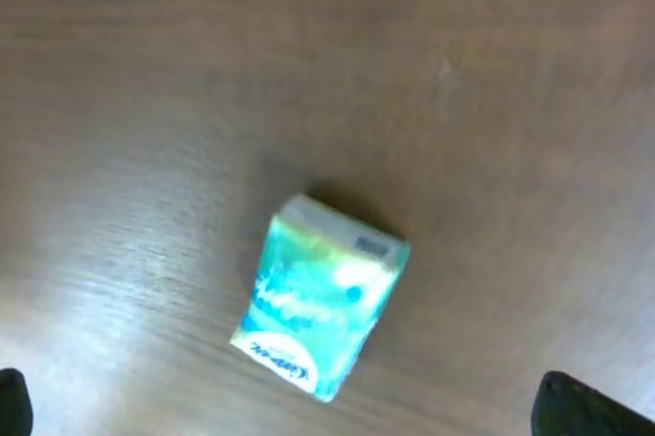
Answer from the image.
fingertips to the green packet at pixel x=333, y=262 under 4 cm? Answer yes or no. no
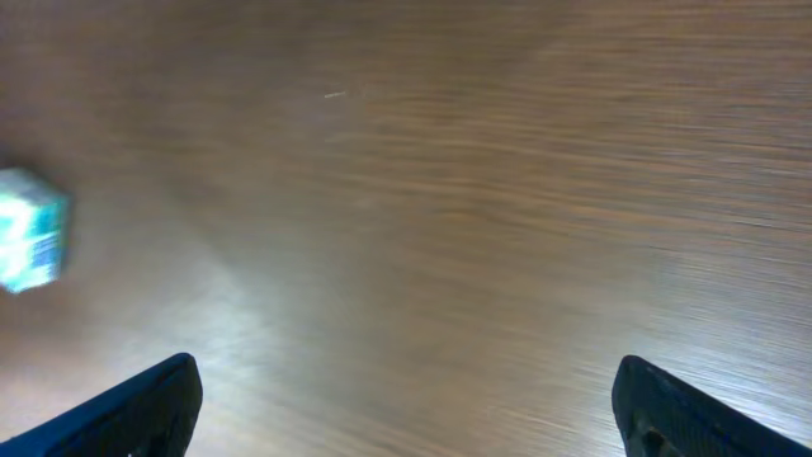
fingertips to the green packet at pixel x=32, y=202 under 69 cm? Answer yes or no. yes
